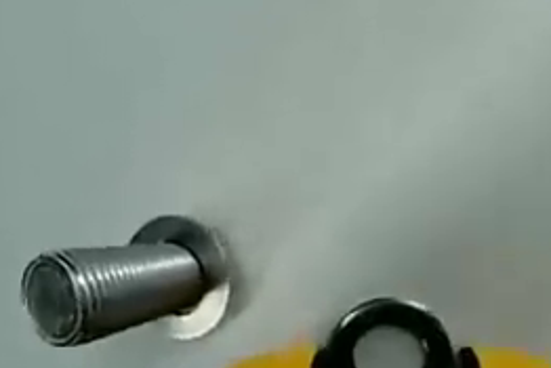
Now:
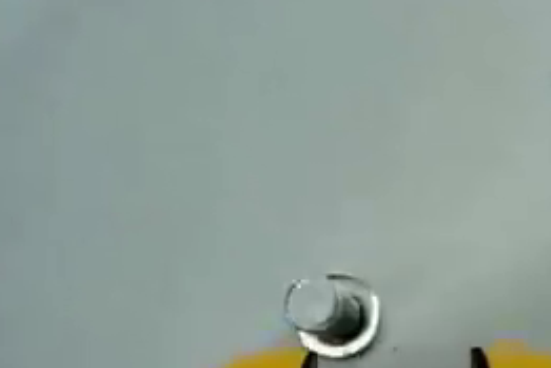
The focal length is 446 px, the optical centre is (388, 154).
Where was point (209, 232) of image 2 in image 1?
[46, 166]
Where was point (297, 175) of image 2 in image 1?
[131, 69]
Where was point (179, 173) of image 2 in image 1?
[16, 100]
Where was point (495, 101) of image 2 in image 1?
out of view
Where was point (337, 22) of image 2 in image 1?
out of view
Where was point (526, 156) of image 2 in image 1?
out of view
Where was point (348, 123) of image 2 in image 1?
out of view
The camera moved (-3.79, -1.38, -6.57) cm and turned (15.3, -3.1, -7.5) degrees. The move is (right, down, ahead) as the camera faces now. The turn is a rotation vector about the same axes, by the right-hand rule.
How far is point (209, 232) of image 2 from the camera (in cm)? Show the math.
In image 1: (46, 166)
Lens distortion: too large to triangulate
Depth ≈ 20.2 cm
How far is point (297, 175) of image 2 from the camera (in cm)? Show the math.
In image 1: (131, 69)
Lens distortion: too large to triangulate
Depth ≈ 21.3 cm
